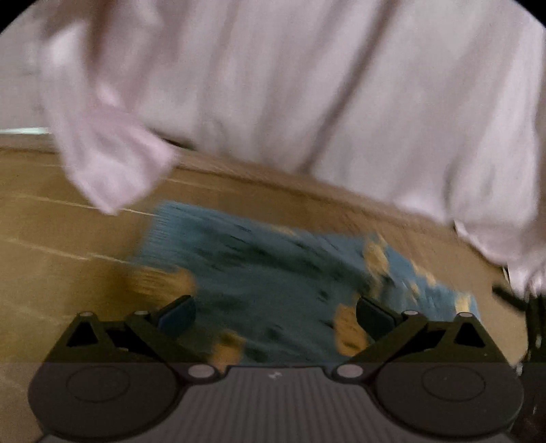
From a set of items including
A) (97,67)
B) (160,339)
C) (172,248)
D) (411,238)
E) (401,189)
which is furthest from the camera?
(401,189)

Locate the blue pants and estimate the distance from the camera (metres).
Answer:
(273, 273), 0.219 metres

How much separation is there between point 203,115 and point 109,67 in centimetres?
16.0

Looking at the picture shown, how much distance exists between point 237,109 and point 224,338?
0.988 ft

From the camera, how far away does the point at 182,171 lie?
11.81 inches

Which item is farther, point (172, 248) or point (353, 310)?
point (353, 310)

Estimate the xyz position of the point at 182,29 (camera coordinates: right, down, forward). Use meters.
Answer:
(-0.109, -0.239, 0.202)

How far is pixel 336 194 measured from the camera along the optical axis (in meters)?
0.392

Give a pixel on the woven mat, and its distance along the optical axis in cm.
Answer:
(68, 239), 17.3 cm

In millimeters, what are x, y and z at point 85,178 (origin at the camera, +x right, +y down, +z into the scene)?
(-190, -57, 193)

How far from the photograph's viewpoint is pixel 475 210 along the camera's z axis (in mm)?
453

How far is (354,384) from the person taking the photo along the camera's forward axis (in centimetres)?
5.4

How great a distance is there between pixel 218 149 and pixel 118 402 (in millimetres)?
371

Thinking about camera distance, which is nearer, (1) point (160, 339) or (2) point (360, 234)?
(1) point (160, 339)

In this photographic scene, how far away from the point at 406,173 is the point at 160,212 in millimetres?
419

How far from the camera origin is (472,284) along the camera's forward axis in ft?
1.239

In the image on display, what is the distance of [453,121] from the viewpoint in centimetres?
33.2

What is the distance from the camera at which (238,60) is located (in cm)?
27.3

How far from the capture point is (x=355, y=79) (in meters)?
0.302
